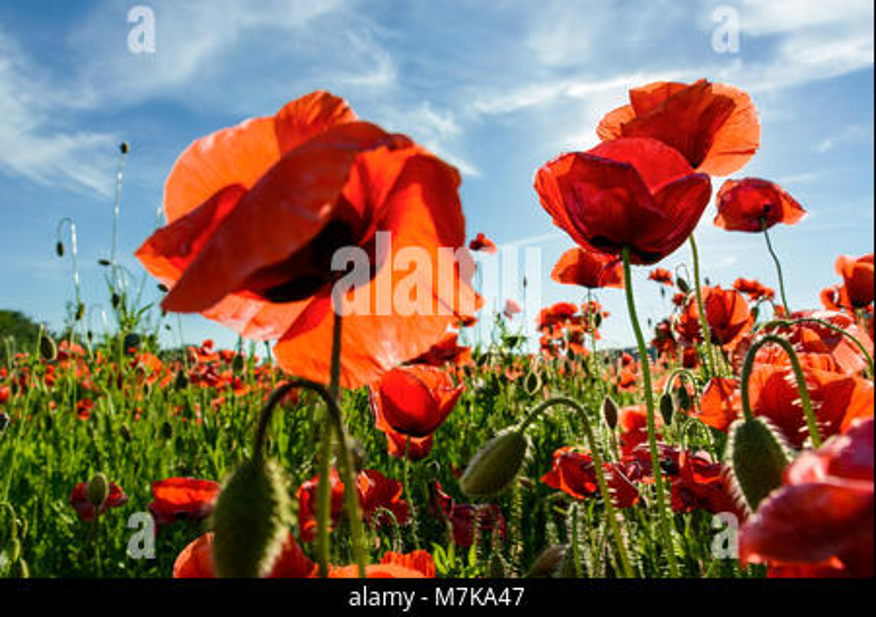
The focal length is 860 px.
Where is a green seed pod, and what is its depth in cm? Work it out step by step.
Position in the image: (250, 520)
Endpoints: (236, 577), (263, 462)
Apparent size = sqrt((263 - 236)**2 + (577 - 462)**2) = 118 px
Real size ~ 2.4 cm
Depth = focal length * real size / apparent size = 860 * 2.4 / 118 = 17.5 cm
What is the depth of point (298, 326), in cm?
22.9
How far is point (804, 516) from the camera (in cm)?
14.5
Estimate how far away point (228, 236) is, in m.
0.17
